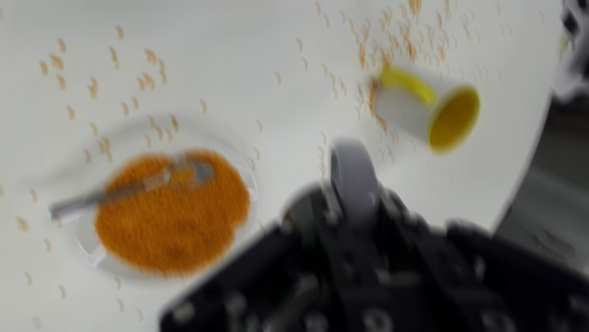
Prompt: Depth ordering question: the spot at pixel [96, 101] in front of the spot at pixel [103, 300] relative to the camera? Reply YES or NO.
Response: YES

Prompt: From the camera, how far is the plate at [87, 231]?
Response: ~310 mm

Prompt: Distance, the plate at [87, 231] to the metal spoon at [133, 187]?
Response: ~63 mm

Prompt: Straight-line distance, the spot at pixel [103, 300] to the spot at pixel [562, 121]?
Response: ~2825 mm

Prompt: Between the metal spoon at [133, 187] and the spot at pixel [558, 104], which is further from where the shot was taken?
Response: The spot at pixel [558, 104]

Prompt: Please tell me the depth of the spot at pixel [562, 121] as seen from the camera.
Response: ~2189 mm

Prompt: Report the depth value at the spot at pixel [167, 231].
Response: ~352 mm

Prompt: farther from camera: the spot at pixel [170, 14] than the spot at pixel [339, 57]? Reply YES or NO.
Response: NO

